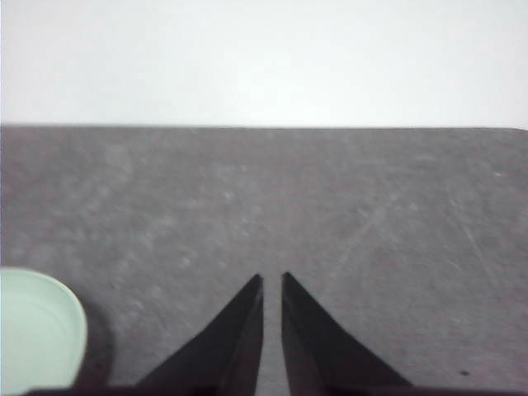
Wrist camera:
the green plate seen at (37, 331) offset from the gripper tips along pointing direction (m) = 0.116
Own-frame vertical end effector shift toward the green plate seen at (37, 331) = down
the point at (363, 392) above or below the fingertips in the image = below
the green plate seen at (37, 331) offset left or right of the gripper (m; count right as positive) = -0.172
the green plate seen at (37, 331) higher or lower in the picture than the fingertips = lower
